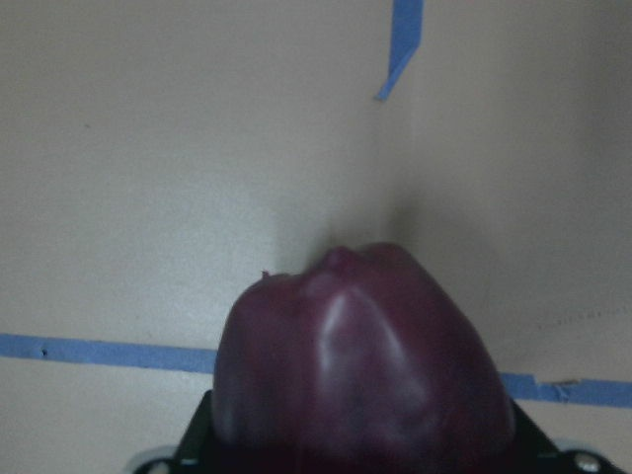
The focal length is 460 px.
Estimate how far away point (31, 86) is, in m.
0.174
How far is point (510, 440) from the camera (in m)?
0.127
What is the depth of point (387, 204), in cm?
16.3
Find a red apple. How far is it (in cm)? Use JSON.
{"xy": [352, 365], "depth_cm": 13.3}
